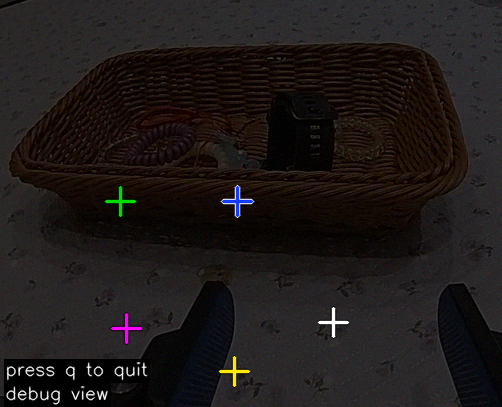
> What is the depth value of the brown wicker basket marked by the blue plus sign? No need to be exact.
26 cm.
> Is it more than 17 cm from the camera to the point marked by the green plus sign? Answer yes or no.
Yes.
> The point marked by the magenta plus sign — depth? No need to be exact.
24 cm.
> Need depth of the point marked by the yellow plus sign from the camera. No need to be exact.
21 cm.
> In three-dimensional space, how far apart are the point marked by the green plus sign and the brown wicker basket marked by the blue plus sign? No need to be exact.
8 cm.
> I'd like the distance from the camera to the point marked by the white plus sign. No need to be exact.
23 cm.
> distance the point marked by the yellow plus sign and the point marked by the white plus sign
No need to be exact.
6 cm.
